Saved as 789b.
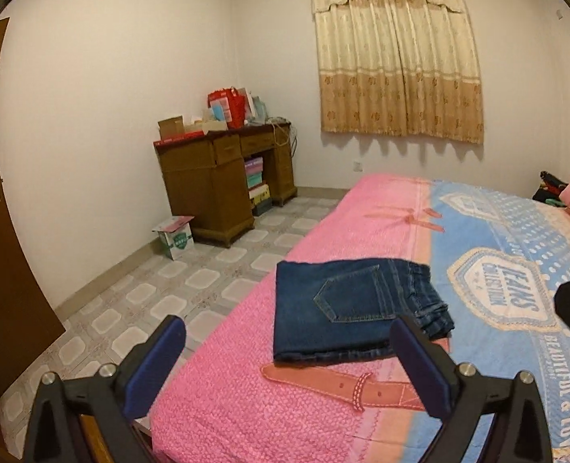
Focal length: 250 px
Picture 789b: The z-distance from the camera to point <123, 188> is 1.4m.
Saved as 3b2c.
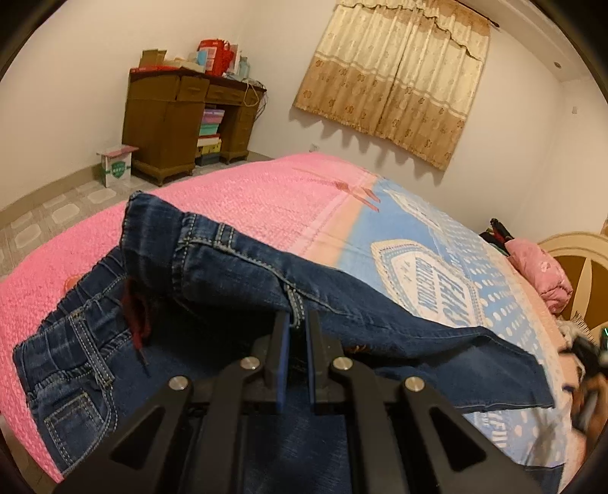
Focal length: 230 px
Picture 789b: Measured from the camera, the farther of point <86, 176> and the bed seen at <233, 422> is point <86, 176>.
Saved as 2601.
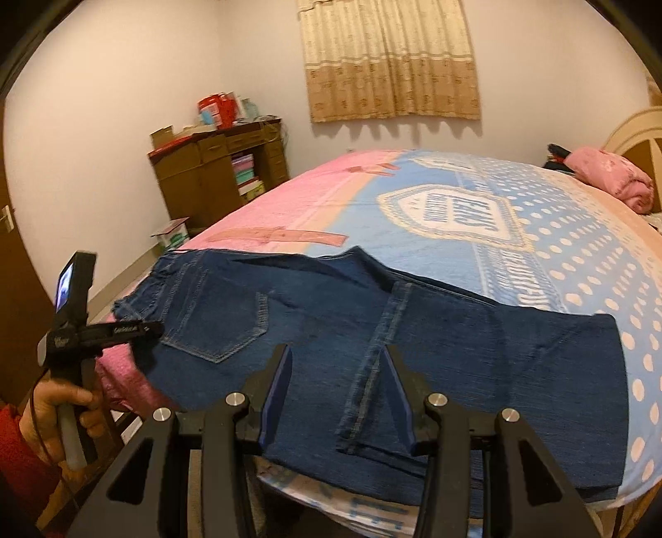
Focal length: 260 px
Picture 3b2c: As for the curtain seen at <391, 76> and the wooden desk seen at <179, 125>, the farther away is the curtain.
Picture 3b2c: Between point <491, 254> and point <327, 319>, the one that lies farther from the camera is point <491, 254>.
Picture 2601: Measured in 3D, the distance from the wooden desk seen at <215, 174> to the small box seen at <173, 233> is 0.5m.
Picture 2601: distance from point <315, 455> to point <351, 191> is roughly 0.6m
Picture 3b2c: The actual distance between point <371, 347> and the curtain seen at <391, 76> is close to 2.1m.
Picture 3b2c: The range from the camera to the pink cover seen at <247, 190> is 0.4m.
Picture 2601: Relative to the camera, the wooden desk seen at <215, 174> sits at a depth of 1.5m.
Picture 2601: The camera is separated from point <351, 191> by 0.6m.
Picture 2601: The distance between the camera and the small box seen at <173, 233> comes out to 1.5m.
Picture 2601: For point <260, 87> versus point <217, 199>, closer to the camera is point <217, 199>.
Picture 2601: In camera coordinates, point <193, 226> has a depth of 1.6m.
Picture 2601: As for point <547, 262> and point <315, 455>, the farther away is point <547, 262>.
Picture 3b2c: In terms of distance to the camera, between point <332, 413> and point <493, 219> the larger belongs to point <493, 219>.
